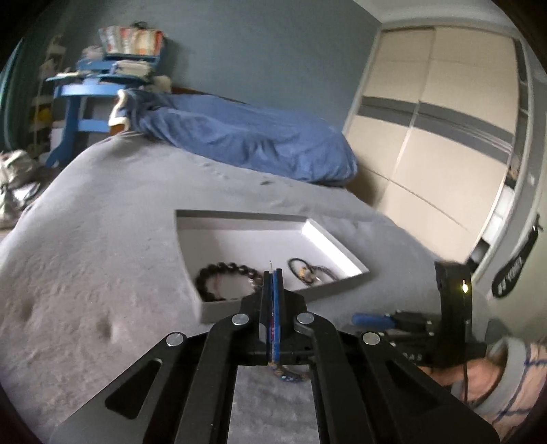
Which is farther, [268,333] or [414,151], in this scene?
[414,151]

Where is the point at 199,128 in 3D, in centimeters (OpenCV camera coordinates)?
(-36.5, -47.7, 91.3)

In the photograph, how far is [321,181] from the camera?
1.120 meters

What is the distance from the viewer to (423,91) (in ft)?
3.771

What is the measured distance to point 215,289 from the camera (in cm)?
24.1

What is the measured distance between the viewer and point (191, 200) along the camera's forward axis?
17.27 inches

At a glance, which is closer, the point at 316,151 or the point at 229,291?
the point at 229,291

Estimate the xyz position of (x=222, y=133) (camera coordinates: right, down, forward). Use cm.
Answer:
(-25.5, -45.7, 94.8)

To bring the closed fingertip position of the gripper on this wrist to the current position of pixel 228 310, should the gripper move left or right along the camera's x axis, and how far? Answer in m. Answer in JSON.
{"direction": "left", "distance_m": 0.045}

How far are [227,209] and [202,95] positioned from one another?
41.08 inches

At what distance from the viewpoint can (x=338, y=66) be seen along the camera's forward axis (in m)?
1.623

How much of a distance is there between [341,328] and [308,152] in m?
1.016

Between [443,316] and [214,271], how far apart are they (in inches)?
11.36

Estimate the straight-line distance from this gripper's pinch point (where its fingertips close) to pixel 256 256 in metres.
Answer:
0.207

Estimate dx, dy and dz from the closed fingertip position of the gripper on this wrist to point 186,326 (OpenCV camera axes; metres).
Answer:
(-0.087, 0.067, 0.051)

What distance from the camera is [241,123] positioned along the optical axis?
3.531 ft

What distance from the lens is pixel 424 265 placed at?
1.831ft

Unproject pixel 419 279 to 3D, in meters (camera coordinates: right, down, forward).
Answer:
(0.394, 0.145, 0.458)

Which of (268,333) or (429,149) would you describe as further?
(429,149)

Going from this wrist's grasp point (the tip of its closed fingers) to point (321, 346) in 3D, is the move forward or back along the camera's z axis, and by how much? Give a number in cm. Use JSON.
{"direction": "back", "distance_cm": 6.8}

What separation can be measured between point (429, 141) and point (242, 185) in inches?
57.26

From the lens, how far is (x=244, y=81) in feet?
4.852

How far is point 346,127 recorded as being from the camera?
6.614 ft

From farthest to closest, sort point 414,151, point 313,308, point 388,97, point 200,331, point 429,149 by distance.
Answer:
point 388,97, point 414,151, point 429,149, point 313,308, point 200,331

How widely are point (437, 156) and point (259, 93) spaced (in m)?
1.529

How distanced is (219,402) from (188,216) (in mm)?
316

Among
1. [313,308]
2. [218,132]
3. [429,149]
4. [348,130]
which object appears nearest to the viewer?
[313,308]
